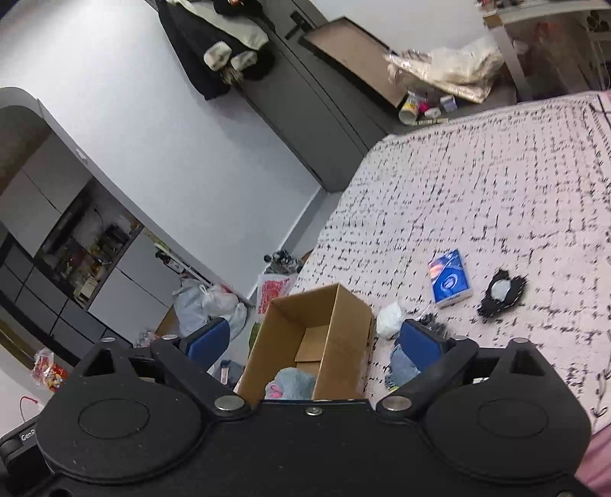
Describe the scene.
A black gripper with blue pads reaches into a lived-in room with a bed on the right, covered in white fabric with dark script-like markings. Several small items lie on the bed, and bags and other clutter sit around the room. On the left, an arched opening shows what looks like a kitchen area.
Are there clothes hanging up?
Yes, at the top.
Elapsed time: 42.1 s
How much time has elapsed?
42.1 s
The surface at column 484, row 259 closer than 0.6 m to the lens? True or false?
true
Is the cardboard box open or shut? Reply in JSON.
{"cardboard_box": "open"}
